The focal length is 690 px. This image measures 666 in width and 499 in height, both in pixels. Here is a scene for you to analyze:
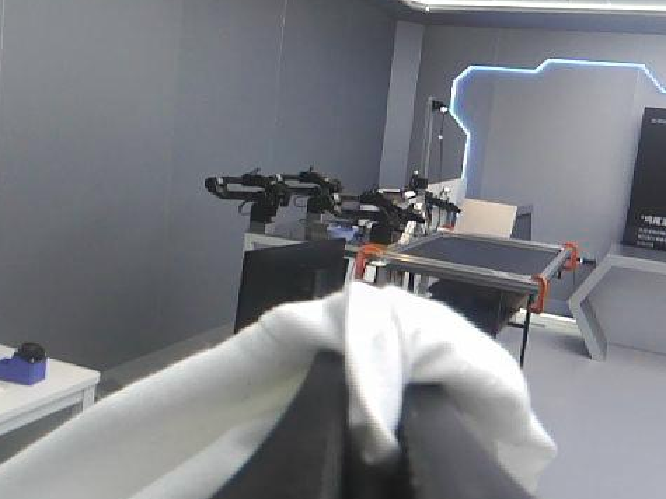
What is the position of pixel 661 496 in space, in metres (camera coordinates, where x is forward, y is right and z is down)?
(2.972, 1.400, 1.054)

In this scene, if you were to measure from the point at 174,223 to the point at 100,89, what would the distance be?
84.9 centimetres

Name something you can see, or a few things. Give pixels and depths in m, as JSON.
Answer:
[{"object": "T-shirt", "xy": [407, 349], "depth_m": 0.112}]

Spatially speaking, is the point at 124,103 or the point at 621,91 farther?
the point at 621,91

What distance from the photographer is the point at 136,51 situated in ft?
10.66

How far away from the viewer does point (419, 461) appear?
8.4cm

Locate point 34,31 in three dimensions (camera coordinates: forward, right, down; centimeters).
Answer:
(275.4, -116.8, -85.7)

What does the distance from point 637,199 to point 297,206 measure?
279.9 centimetres

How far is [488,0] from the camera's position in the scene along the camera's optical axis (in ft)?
16.61

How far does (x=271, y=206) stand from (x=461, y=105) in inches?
111.41

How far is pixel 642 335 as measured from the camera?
4703 millimetres

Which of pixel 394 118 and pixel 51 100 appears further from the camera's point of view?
pixel 394 118

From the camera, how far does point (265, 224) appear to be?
3048 mm

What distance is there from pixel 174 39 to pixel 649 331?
3.56m

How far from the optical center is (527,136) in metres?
5.15

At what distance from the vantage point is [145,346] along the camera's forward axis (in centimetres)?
371.8

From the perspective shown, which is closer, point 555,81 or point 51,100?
point 51,100

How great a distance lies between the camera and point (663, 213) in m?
4.75
